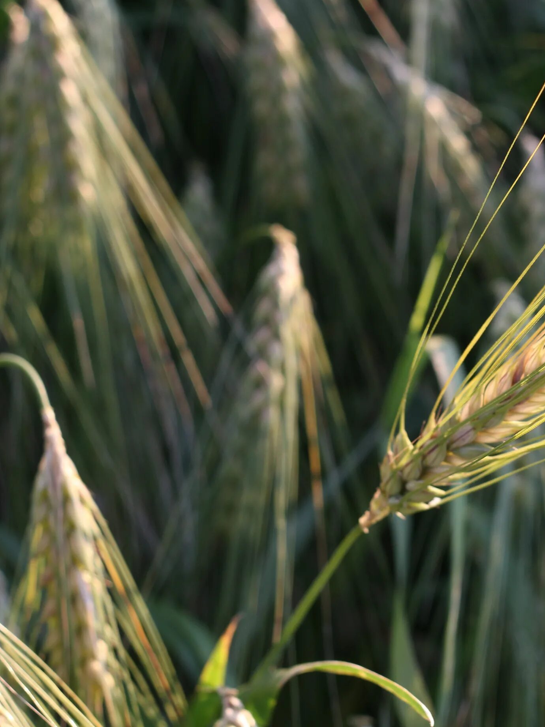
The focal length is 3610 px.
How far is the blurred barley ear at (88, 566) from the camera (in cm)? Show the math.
Edge pixels: (42, 413), (183, 708)
Real span ≈ 9.4 cm
Apparent span = √((183 − 42)² + (708 − 413)²) = 327 px
Distance from the camera = focal length × real span / apparent span = 3610 × 9.4 / 327 = 103.8 cm
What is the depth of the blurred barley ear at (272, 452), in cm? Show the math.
Edge pixels: (272, 225), (277, 633)
Real span ≈ 12.5 cm
Apparent span = √((277 − 272)² + (633 − 225)²) = 408 px
Distance from the camera = focal length × real span / apparent span = 3610 × 12.5 / 408 = 110.6 cm
